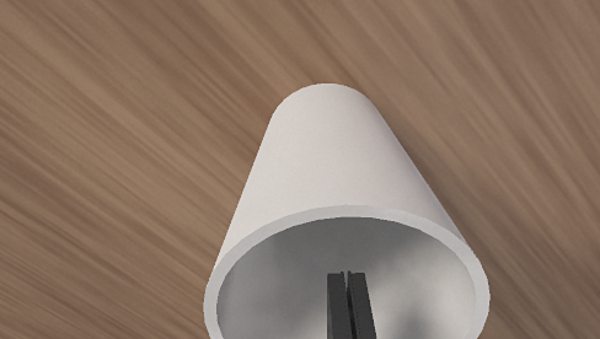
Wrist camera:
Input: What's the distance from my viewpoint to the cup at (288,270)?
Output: 15.3 centimeters
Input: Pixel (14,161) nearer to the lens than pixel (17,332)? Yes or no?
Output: yes
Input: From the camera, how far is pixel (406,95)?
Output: 17.7 centimeters
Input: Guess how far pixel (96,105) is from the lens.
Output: 17.8 centimeters
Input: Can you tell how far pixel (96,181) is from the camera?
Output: 19.7 centimeters
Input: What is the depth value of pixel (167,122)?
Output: 18.2 centimeters
